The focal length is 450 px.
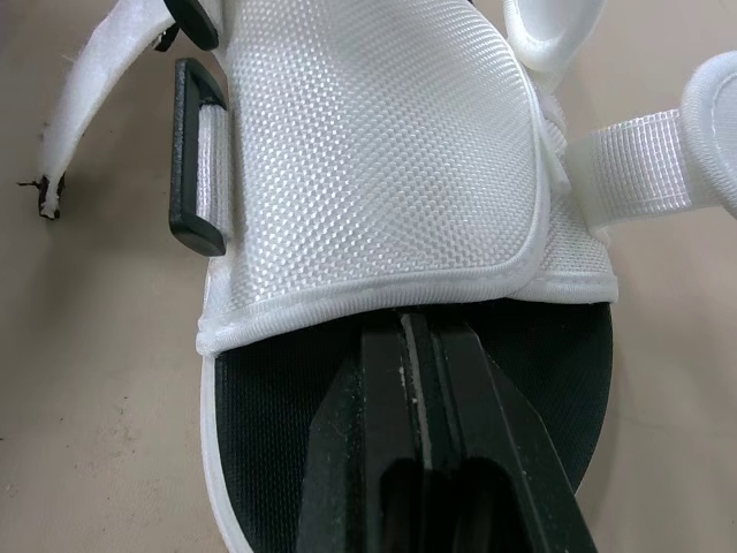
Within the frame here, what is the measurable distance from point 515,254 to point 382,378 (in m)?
0.044

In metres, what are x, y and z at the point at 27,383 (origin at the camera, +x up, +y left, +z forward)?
(-0.023, 0.072, 0.095)

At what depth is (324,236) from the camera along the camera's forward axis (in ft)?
0.263

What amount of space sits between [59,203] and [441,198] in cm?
9.9

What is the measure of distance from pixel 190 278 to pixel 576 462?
105 millimetres

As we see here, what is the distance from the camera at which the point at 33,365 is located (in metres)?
0.096

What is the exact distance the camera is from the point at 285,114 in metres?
0.089

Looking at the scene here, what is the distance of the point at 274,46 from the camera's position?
0.304 ft

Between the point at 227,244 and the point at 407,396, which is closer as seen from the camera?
the point at 407,396

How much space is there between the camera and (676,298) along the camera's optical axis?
137 mm

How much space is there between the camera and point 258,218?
8.5 centimetres

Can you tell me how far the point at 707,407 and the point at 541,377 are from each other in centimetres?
5.3

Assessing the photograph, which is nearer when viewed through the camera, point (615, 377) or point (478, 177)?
point (478, 177)

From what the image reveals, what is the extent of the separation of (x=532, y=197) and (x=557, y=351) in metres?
0.040

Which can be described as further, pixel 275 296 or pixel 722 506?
pixel 722 506

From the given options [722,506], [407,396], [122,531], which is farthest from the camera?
[722,506]

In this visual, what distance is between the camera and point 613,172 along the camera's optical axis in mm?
105

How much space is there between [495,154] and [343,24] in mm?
44

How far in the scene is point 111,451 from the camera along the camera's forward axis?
0.091m

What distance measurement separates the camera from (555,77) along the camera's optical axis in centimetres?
12.6

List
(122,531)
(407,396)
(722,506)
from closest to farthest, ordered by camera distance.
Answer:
1. (407,396)
2. (122,531)
3. (722,506)

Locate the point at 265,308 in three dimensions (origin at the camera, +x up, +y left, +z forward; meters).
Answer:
(-0.006, 0.018, 0.079)

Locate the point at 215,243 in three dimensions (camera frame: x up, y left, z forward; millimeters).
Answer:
(6, 27, 80)
